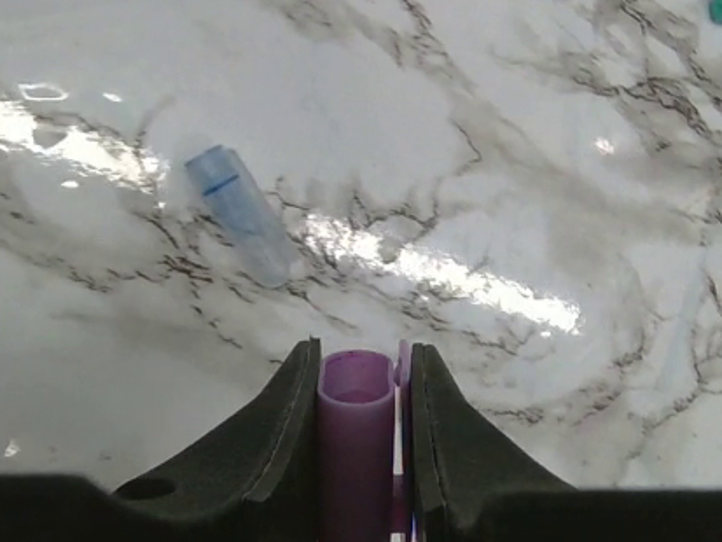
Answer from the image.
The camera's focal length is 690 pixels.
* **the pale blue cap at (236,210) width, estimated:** 14 mm
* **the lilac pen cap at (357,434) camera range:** 115 mm
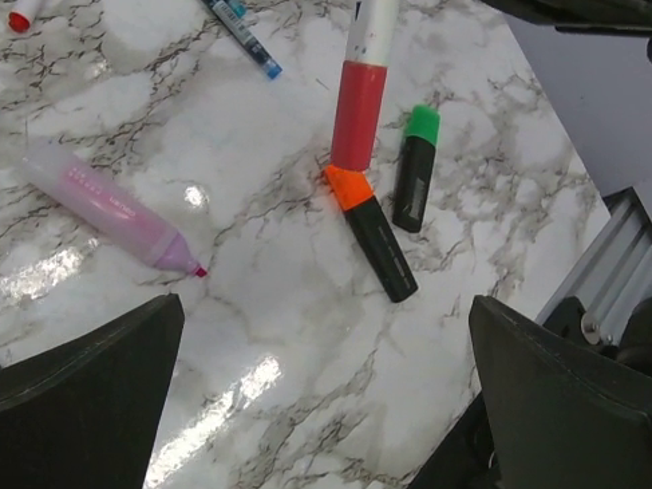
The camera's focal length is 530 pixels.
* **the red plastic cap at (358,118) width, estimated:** 12 mm
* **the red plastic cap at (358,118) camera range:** 148 mm
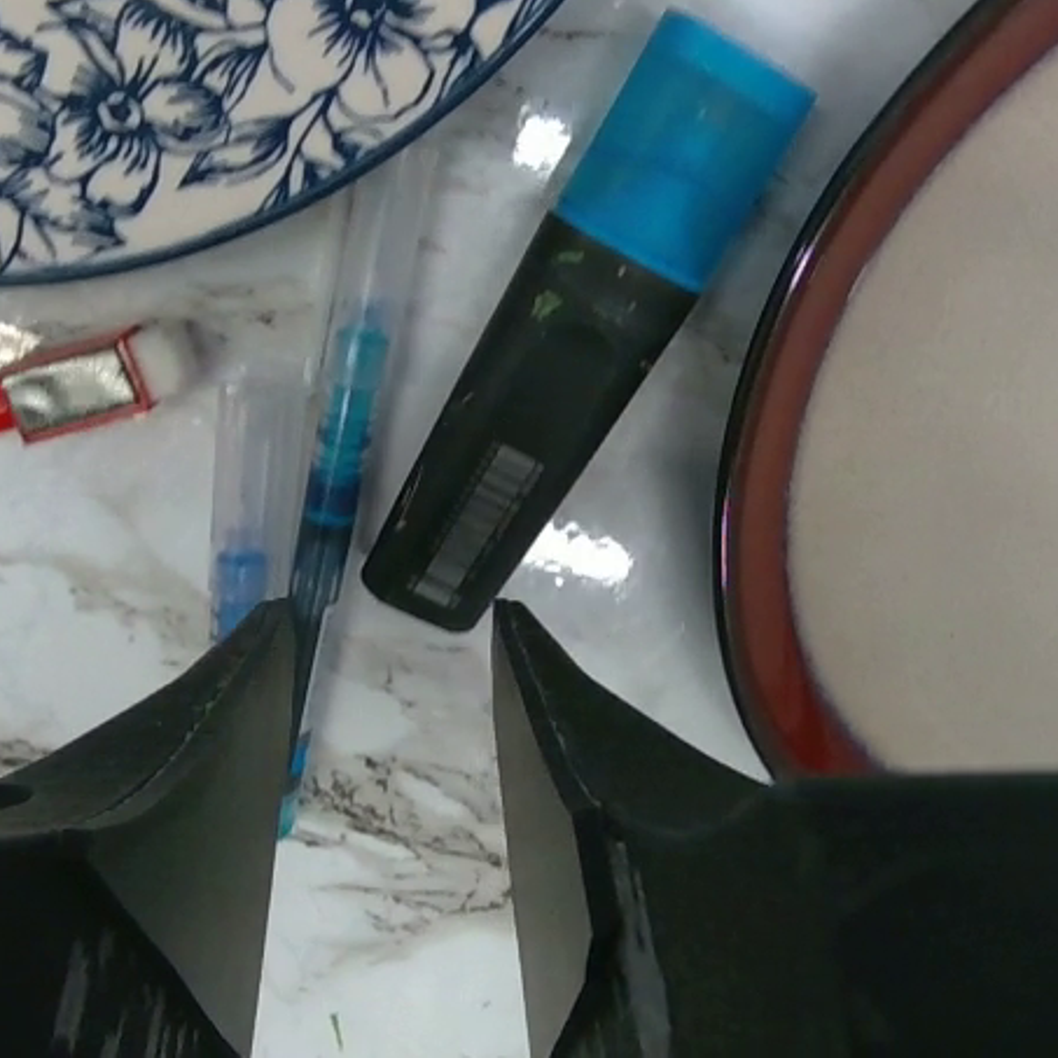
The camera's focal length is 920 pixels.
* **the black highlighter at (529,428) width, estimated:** 26 mm
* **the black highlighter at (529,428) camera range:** 149 mm
